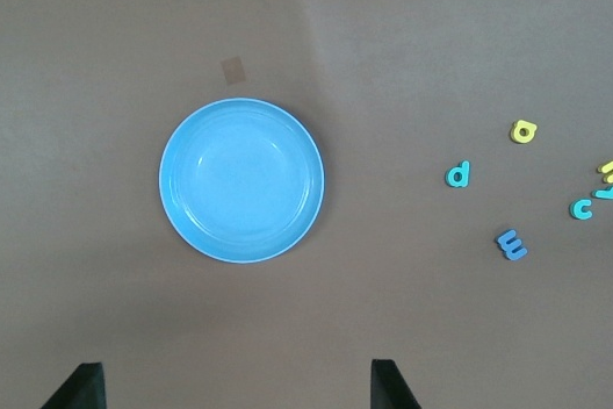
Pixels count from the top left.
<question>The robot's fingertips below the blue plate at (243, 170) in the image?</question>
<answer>Yes.</answer>
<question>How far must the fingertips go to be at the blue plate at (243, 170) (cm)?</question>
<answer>40.0 cm.</answer>
